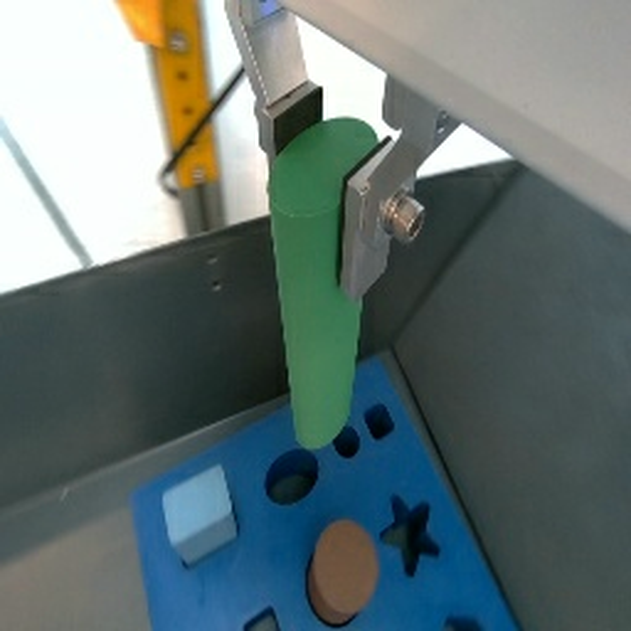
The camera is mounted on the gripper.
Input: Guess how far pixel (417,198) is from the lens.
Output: Estimated at 34.4 cm.
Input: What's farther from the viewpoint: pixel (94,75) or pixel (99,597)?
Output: Pixel (94,75) is further away.
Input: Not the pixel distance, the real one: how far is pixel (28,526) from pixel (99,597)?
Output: 8.1 cm
